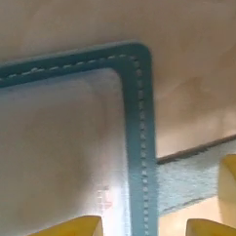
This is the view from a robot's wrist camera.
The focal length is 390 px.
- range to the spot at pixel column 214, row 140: 123 mm
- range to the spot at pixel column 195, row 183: 129 mm
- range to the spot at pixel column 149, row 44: 98 mm
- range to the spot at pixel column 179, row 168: 123 mm
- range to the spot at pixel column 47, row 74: 90 mm
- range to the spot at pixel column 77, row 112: 99 mm
